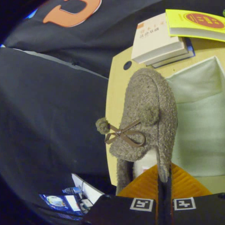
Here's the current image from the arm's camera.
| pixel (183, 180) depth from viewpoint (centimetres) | 8 |
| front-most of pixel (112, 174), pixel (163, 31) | pixel (163, 31) |
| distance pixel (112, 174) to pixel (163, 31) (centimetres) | 68 |
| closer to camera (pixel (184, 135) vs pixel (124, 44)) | pixel (184, 135) |
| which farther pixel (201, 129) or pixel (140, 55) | pixel (140, 55) |
